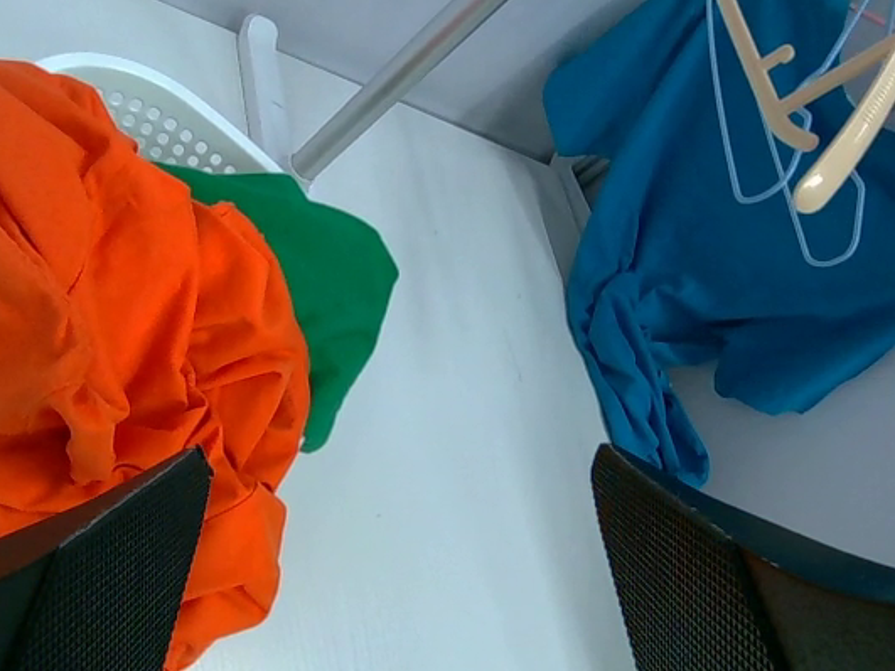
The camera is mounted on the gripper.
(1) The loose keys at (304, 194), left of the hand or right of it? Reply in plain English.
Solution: I don't see the loose keys anywhere in the frame.
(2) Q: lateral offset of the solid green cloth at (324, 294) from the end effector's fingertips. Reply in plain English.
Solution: About 46 mm to the left.
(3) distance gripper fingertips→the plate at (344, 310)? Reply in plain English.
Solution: This image doesn't seem to have a plate in it.
